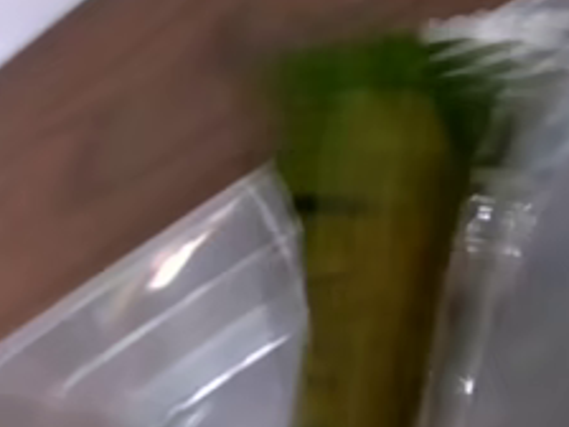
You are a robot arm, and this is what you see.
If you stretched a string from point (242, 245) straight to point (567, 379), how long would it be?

0.123 metres

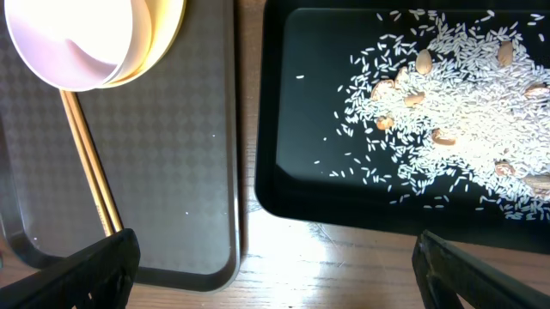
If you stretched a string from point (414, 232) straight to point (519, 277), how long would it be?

0.115 metres

